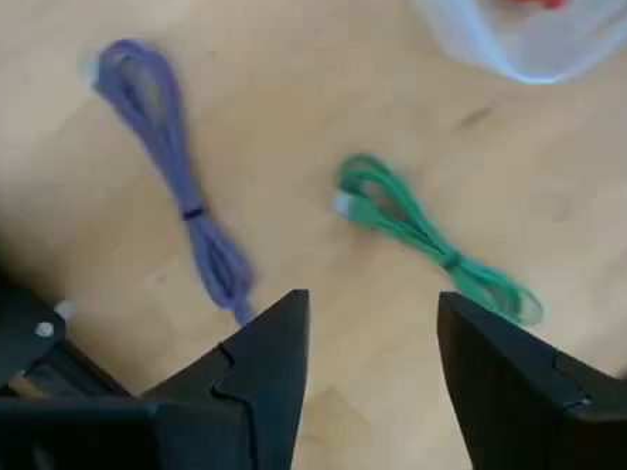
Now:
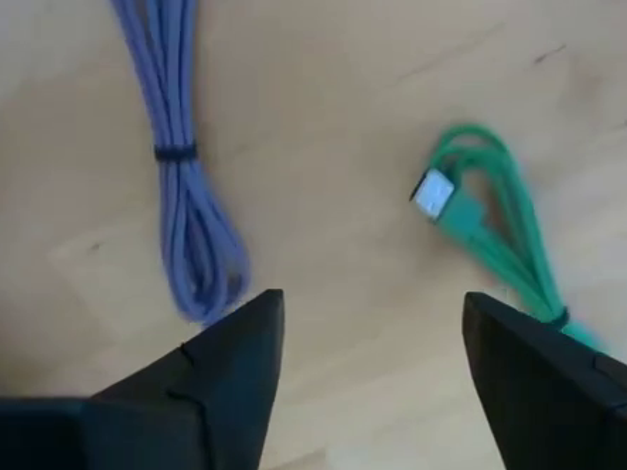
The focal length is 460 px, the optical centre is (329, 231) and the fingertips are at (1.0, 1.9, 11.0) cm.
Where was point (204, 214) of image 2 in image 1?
[217, 246]
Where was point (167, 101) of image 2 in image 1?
[181, 185]
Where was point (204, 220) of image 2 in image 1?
[218, 249]
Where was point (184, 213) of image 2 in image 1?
[206, 247]
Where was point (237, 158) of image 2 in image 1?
[228, 207]
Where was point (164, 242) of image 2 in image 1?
[198, 266]
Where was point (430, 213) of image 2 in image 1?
[345, 213]
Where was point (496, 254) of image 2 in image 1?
[397, 228]
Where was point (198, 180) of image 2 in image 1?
[209, 226]
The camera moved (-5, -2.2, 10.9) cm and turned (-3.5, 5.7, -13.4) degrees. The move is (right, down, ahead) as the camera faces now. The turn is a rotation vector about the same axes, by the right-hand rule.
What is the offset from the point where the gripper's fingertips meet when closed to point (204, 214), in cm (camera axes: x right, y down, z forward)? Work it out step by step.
Match in image 1: (217, 246)
Lens distortion: small
With the camera's turn undone = (217, 246) rotated by (3.5, -5.7, 13.4) degrees = (170, 186)
Shift in x = 170 - 204 = -34 px
Pixels from centre = 170 - 329 = -159 px
Depth = (focal length * move right - pixels from centre * move ahead) / shift = (460 * (-5) - (-159) * 10.9) / (-34) = (-2300 - (-1733.1)) / (-34) = -566.9 / (-34) = 16.7 cm
Right of the camera = (x - centre x) * depth / focal length = (204 - 329) * 16.7 / 460 = -4.5 cm
Down from the camera = (y - centre y) * depth / focal length = (214 - 231) * 16.7 / 460 = -0.6 cm
From the fingertips = (right, down, depth) - fingertips = (-4.5, -0.6, 16.7) - (1.0, 1.9, 11.0) = (-5.5, -2.5, 5.7) cm
Between the fingers? no
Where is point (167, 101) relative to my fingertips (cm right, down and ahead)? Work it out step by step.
Match in image 1: (181, 185)
Lens distortion: small, but the point shifts too little to triangulate reliably
Depth ~ 14.6 cm
Right of the camera = (x - centre x) * depth / focal length = (167 - 329) * 14.6 / 460 = -5.1 cm
Down from the camera = (y - centre y) * depth / focal length = (101 - 231) * 14.6 / 460 = -4.1 cm
From the fingertips = (right, down, depth) - fingertips = (-5.1, -4.1, 14.6) - (1.0, 1.9, 11.0) = (-6.1, -6.0, 3.6) cm
Between the fingers? no
